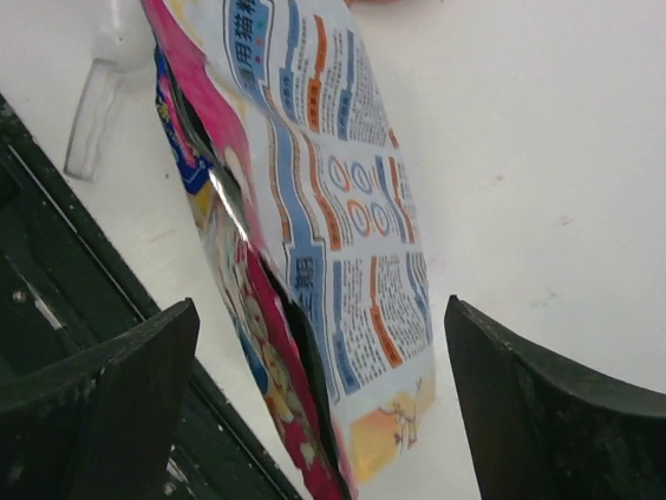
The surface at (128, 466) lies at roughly 10cm from the camera.
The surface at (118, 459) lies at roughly 10cm from the camera.
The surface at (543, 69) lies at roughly 49cm from the camera.
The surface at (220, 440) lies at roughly 46cm from the camera.
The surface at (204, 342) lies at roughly 47cm from the camera.
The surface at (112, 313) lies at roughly 46cm from the camera.
